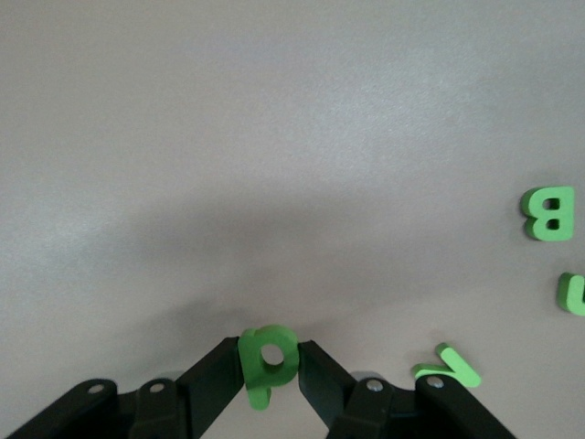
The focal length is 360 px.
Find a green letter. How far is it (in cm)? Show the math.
Position in the image: (549, 223)
Opposite edges: (547, 187), (547, 240)
Apparent span = 240 - 187 = 53 px
Real span ≈ 2.8 cm
Depth = focal length · real span / apparent span = 360 · 2.8 / 53 = 19.0 cm
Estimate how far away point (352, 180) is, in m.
0.197
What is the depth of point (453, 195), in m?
0.195
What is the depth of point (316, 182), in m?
0.198
